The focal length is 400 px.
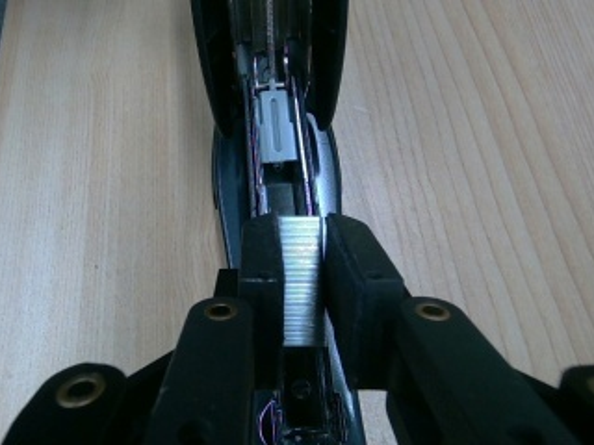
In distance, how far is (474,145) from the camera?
18.9 cm

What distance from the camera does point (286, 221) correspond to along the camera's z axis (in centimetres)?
10.6

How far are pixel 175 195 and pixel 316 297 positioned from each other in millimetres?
101

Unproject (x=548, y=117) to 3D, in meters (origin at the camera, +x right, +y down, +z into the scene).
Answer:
(0.117, -0.049, 0.196)

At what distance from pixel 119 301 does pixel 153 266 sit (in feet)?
0.062

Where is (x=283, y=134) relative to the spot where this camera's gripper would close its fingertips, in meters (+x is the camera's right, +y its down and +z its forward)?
(-0.005, -0.037, 0.025)

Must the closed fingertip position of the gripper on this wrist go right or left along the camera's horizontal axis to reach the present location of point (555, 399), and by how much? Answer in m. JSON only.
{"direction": "right", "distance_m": 0.037}

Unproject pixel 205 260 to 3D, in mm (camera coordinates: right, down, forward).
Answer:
(-38, 16, 164)

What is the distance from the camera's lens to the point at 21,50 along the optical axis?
19.9 cm

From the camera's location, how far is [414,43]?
0.688 feet

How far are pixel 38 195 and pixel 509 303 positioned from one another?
0.203 meters

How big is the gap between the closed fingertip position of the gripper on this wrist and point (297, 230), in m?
0.010

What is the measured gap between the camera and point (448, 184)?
182 mm

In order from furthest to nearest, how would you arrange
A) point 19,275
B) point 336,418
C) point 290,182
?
1. point 19,275
2. point 290,182
3. point 336,418

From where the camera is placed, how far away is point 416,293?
16.4 cm

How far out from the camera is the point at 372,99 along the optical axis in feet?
0.645

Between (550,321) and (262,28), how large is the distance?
154mm

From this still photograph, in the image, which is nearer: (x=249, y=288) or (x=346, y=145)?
(x=249, y=288)

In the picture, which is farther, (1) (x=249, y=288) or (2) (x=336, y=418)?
(2) (x=336, y=418)

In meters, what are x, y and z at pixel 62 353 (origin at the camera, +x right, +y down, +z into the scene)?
(-0.090, 0.050, 0.148)

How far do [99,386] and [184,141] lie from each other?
14.4 centimetres

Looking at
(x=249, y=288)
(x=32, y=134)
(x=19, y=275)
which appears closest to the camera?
(x=249, y=288)

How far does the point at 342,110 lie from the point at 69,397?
0.554 feet

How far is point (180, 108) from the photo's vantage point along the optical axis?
0.624ft

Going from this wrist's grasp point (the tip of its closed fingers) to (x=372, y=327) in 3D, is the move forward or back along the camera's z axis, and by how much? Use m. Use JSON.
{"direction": "back", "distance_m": 0.037}

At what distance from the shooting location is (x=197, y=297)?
158 millimetres

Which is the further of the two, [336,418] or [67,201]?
[67,201]
